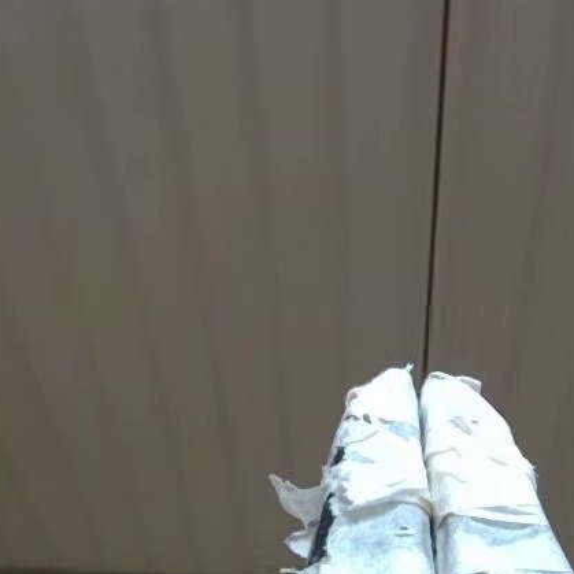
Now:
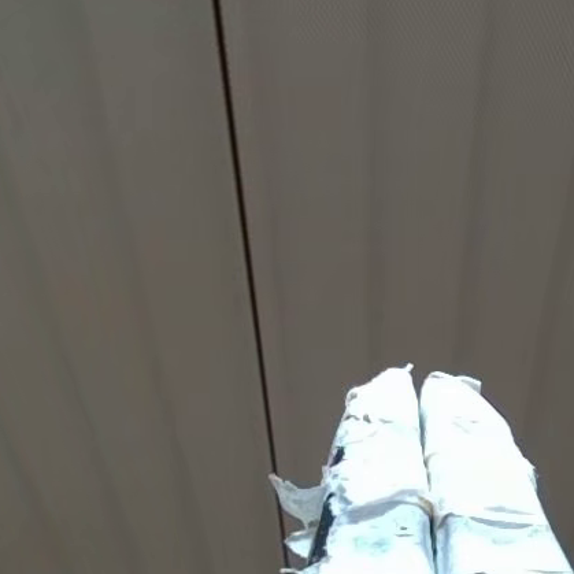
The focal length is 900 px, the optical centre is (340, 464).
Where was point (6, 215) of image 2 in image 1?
[245, 85]
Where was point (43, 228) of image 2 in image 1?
[272, 99]
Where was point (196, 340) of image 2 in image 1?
[380, 218]
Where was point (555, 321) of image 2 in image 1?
out of view
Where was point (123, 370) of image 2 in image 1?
[313, 240]
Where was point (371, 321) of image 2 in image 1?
[535, 215]
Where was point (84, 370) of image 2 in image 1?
[280, 237]
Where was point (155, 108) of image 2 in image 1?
out of view
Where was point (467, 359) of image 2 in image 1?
out of view
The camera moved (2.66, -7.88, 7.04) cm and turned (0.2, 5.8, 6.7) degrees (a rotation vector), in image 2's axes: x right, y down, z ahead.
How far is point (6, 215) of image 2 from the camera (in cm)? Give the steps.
Same point in image 1: (245, 85)
Lens distortion: small
Corrected for the turn = (245, 85) rotated by (-0.2, -5.8, -6.7) degrees = (107, 101)
Parallax in y = 101 − 215 = -114 px
Pixels from centre = 101 − 464 = -363 px
Depth = (focal length × move down − pixels from centre × move ahead) / parallax = (900 × (-7.88) − (-363) × 7.04) / (-114) = (-7092 − (-2555.52)) / (-114) = -4536.48 / (-114) = 39.8 cm
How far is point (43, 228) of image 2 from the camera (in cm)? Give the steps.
Same point in image 1: (272, 99)
Lens distortion: small
Corrected for the turn = (272, 99) rotated by (-0.2, -5.8, -6.7) degrees = (137, 113)
Parallax in y = 113 − 228 = -115 px
Pixels from centre = 113 − 464 = -351 px
Depth = (focal length × move down − pixels from centre × move ahead) / parallax = (900 × (-7.88) − (-351) × 7.04) / (-115) = (-7092 − (-2471.04)) / (-115) = -4620.96 / (-115) = 40.2 cm
